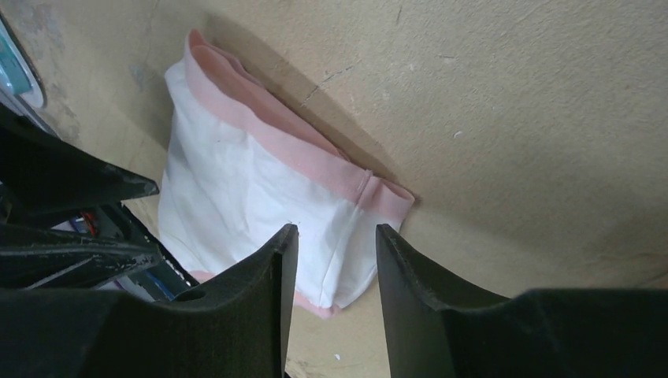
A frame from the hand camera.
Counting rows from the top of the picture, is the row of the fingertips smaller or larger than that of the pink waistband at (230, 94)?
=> The row number is larger for the fingertips.
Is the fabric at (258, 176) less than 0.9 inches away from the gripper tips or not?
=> No
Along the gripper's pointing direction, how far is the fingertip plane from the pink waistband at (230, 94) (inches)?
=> About 2.1 inches along the axis.
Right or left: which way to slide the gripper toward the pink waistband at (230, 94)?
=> Left for the pink waistband at (230, 94).
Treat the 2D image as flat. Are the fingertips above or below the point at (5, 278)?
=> The fingertips appear above the point at (5, 278) in the 2D image.
